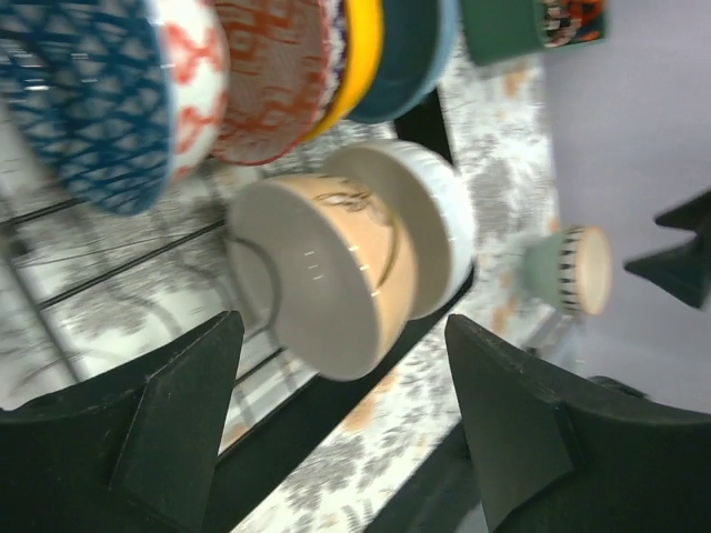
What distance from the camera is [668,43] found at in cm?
54.7

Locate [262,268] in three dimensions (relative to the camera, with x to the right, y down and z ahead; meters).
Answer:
(-0.048, -0.001, 0.251)

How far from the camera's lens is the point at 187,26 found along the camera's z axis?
13.3 cm

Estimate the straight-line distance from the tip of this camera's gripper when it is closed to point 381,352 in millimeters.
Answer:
66

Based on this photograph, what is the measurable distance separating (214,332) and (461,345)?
72 mm

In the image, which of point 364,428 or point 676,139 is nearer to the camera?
point 364,428

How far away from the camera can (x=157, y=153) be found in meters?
0.201

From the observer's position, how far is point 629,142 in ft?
2.009

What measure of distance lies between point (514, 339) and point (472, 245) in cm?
38.0

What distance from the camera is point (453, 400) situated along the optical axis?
480 mm

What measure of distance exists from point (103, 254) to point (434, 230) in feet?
0.577

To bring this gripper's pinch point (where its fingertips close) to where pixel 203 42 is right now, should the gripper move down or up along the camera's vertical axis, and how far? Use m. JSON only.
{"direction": "up", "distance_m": 0.093}

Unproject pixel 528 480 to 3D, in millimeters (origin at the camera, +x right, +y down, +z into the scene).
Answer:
(35, 41, 83)

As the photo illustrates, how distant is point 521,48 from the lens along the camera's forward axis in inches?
17.03

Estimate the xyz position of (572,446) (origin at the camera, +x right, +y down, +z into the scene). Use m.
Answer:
(0.035, 0.027, 0.067)

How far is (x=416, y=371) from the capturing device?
16.84 inches

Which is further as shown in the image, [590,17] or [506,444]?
[590,17]

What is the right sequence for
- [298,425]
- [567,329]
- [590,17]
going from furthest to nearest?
[567,329] → [590,17] → [298,425]

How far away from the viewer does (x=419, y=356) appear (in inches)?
16.99

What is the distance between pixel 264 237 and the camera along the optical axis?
0.765 ft

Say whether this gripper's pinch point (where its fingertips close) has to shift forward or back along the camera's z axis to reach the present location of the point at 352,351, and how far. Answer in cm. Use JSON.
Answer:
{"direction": "forward", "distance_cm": 7.1}

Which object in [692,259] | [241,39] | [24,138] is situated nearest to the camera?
[24,138]

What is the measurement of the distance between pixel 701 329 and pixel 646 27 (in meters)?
0.435

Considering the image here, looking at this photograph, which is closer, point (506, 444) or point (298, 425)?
point (506, 444)

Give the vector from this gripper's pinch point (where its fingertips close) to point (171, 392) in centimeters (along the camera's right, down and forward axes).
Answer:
(-3.6, 0.8, -5.6)

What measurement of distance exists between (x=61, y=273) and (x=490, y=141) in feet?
1.515
